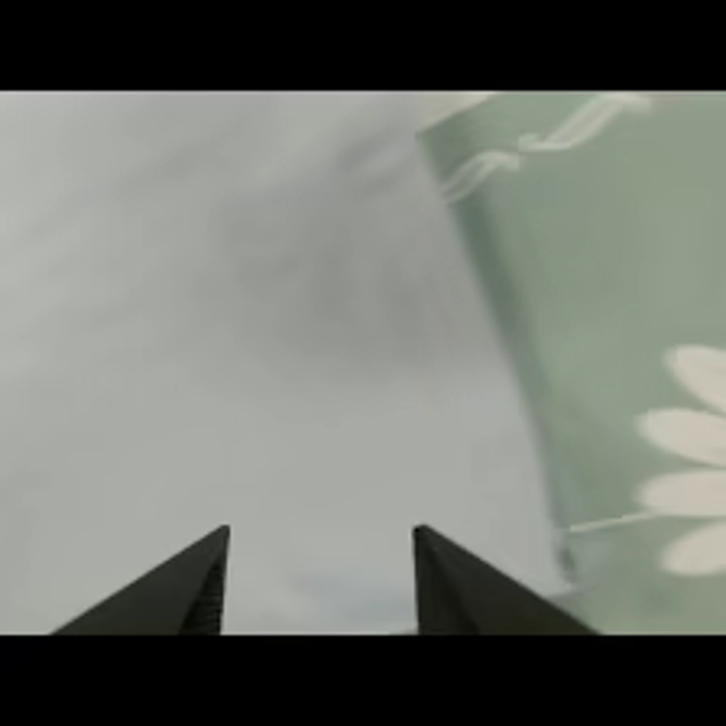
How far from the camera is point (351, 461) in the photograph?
0.929 feet

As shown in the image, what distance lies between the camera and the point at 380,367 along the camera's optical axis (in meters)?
0.27

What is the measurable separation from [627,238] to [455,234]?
0.05 m

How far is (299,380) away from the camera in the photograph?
0.28 metres

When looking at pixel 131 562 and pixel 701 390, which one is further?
pixel 131 562

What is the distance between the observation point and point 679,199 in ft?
0.68

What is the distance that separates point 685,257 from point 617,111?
0.148ft

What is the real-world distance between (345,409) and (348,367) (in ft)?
0.05

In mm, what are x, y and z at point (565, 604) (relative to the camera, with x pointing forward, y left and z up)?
(251, -84, -68)

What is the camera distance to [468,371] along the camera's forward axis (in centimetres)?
24.9

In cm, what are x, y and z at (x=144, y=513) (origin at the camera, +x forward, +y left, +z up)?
(34.2, 7.9, -5.1)

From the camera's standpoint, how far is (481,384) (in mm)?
247

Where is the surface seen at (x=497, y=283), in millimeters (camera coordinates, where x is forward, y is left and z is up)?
(237, -58, 38)

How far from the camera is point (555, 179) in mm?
222

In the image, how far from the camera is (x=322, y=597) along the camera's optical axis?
304 mm

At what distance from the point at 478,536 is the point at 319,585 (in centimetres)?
7.5

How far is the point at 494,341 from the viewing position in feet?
0.79

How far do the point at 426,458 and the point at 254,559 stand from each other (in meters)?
0.09

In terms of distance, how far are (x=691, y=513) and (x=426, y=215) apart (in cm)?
12.4

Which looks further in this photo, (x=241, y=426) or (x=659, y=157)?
(x=241, y=426)

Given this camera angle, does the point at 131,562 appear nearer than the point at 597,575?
No
